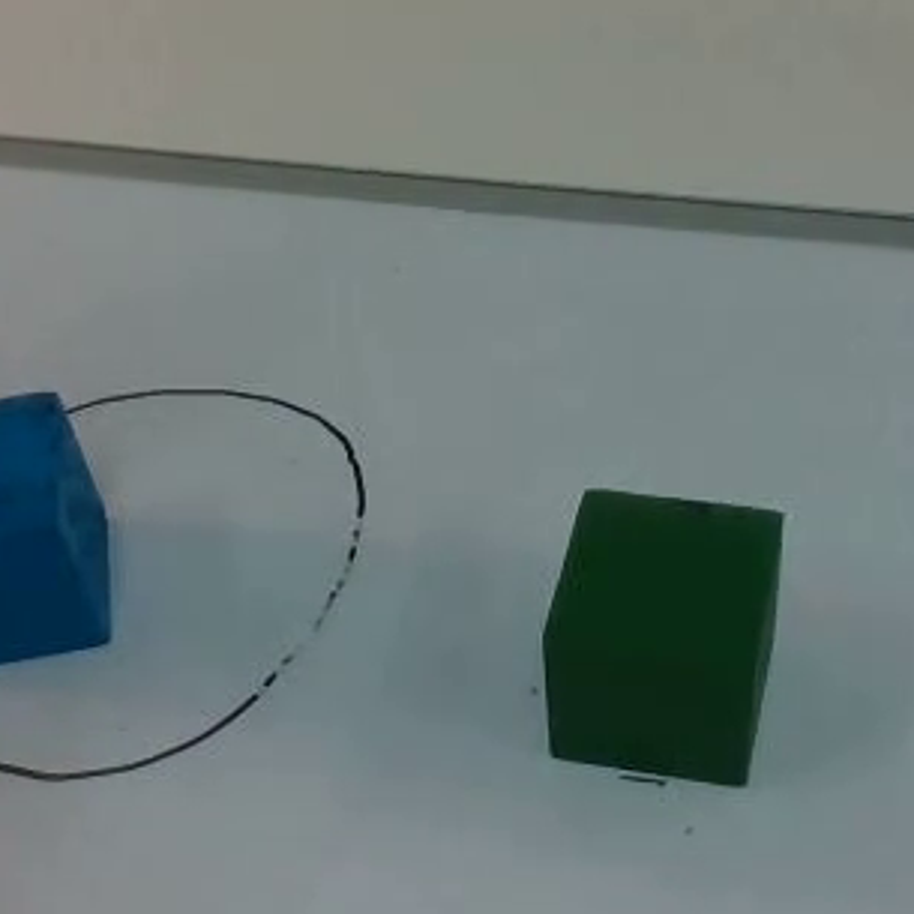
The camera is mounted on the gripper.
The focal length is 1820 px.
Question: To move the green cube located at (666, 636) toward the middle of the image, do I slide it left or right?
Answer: Left.

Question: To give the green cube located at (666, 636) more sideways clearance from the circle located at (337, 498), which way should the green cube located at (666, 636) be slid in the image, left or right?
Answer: Right.

